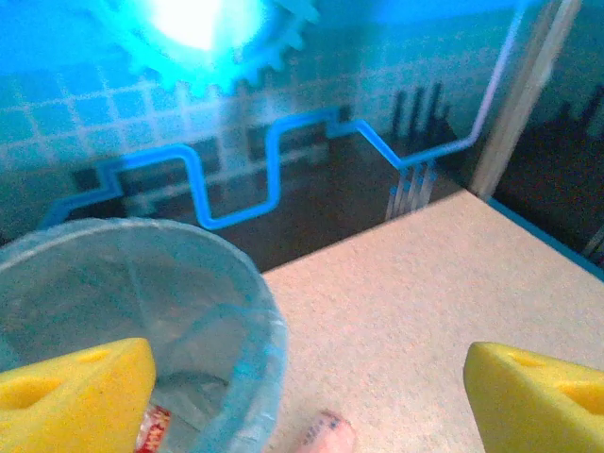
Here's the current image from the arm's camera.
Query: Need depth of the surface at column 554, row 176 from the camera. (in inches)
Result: 29.4 inches
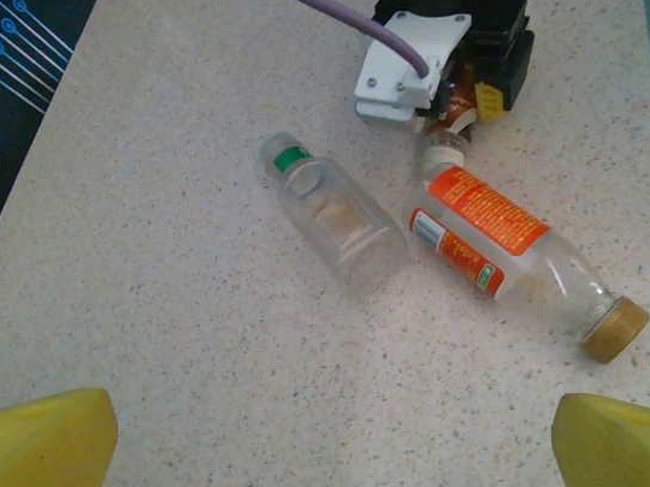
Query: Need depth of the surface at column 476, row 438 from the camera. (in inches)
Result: 11.8 inches
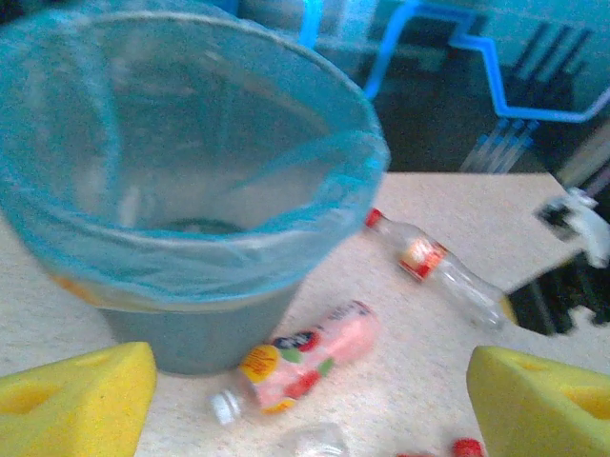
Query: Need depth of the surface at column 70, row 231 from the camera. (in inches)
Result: 7.3 inches
